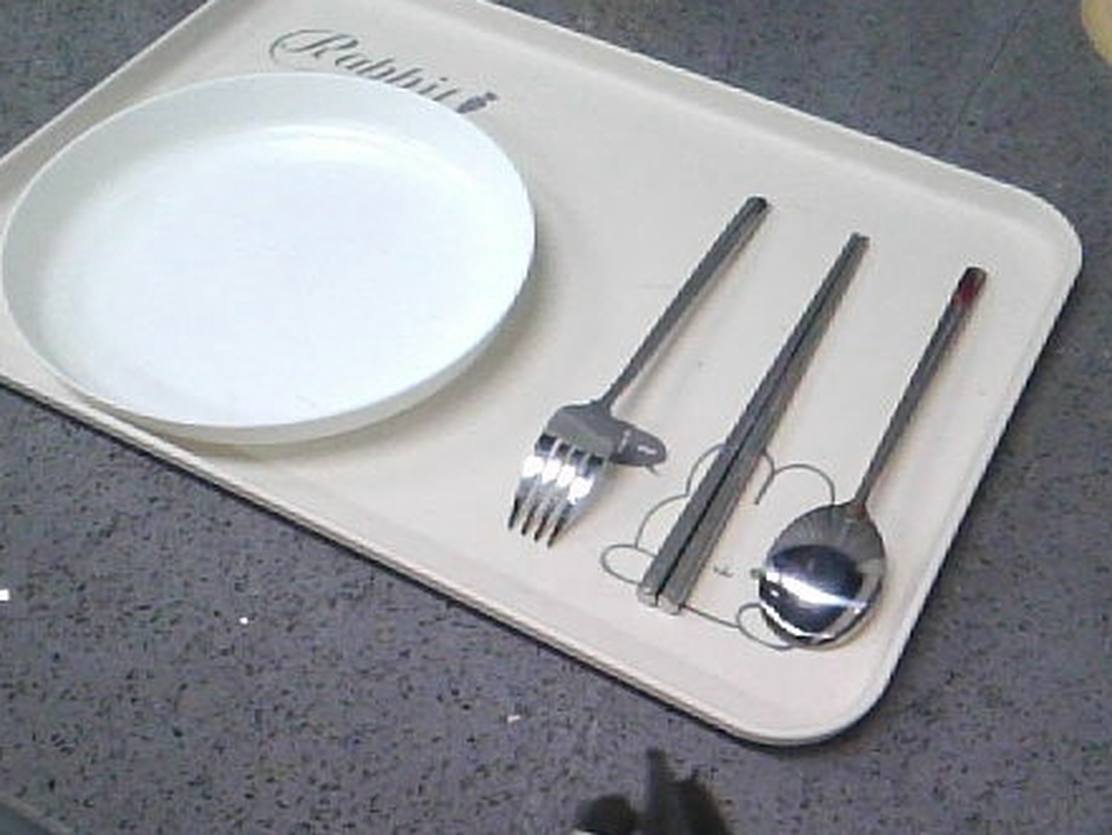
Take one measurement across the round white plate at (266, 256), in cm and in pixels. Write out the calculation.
Actual size: about 18.4 cm
Edges: (3, 257), (530, 257)
Apparent size = 530 - 3 = 527 px
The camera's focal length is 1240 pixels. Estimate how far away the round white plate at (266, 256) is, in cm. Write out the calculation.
Depth = focal length * actual size / apparent size = 1240 * 18.4 / 527 = 43.3 cm
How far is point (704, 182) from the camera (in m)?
0.497
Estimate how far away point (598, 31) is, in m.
0.558
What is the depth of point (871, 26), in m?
0.568
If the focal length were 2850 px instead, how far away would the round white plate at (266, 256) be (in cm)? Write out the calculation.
Depth = focal length * actual size / apparent size = 2850 * 18.4 / 527 = 99.5 cm
